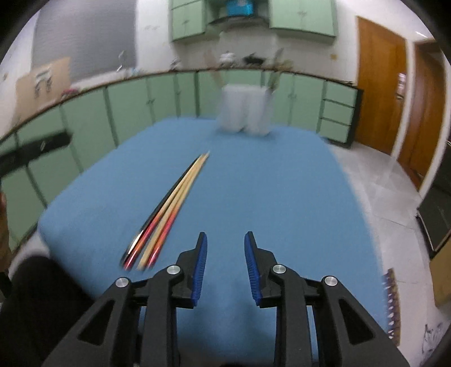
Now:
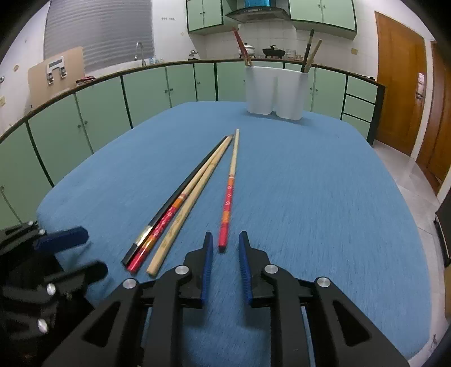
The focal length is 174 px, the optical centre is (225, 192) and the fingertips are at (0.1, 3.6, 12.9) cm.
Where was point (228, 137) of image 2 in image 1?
[202, 156]
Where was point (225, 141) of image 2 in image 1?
[199, 159]
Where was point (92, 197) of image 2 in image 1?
[89, 212]
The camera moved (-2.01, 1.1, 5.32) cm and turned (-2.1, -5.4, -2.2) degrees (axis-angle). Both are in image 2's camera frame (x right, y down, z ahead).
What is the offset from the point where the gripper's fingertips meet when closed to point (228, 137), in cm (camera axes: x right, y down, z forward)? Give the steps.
In image 1: (202, 156)
Lens distortion: too large to triangulate
Depth by eye ≈ 26.8 cm
Right of the camera ≈ 0.5 cm
Down from the camera ≈ -8.7 cm
Offset = (right, down, depth) − fingertips = (0.5, -8.7, 26.8) − (0.1, 3.6, 12.9) = (0.4, -12.3, 13.9) cm
Would the fingertips close on that exact spot? no
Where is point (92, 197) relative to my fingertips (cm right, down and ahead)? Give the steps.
In image 1: (89, 212)
Lens distortion: too large to triangulate
Depth by eye ≈ 18.0 cm
Right of the camera ≈ -17.7 cm
Down from the camera ≈ 0.7 cm
Offset = (right, down, depth) − fingertips = (-17.7, 0.7, 18.0) − (0.1, 3.6, 12.9) = (-17.8, -2.9, 5.1) cm
Would the fingertips close on that exact spot? no
